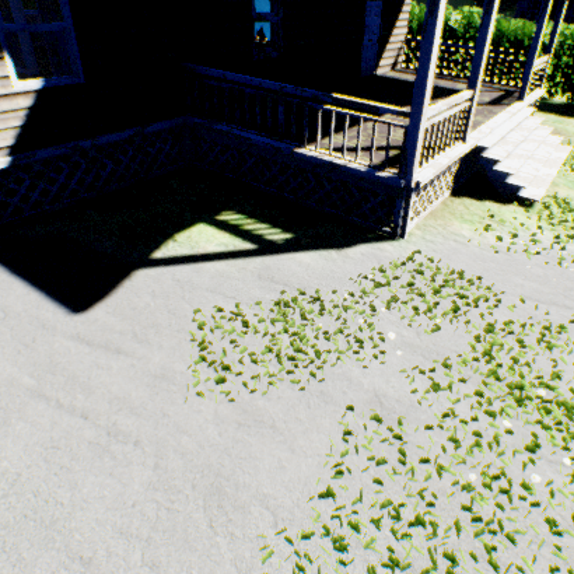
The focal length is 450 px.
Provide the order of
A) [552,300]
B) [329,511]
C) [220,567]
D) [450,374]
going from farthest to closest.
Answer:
[552,300] → [450,374] → [329,511] → [220,567]

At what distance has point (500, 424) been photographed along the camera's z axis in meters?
4.33

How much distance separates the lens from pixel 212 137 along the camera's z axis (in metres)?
8.90

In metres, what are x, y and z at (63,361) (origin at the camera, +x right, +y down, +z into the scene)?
(-2.29, 0.74, 5.11)

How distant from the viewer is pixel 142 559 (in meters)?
3.55

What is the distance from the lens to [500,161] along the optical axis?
8246 millimetres

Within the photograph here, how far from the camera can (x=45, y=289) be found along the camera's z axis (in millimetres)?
6131

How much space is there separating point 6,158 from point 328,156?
4.76 metres

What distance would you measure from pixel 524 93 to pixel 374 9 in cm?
527

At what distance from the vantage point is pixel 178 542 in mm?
3624

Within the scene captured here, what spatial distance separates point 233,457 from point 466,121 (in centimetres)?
705

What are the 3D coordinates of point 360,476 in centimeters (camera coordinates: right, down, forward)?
(65, 160, 397)

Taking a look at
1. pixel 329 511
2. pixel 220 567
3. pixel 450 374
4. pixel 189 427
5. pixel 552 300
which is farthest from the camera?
pixel 552 300

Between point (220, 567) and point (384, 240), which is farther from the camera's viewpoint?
point (384, 240)

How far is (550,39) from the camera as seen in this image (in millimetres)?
12046

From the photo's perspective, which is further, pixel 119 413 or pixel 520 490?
pixel 119 413

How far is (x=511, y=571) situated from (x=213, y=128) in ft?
25.8

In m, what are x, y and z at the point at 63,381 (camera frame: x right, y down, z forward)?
(-2.18, 0.90, 4.89)

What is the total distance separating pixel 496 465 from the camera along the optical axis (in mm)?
3993

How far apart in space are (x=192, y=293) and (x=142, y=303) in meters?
0.61

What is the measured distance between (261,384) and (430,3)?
5.02 metres

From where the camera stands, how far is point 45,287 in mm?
6155
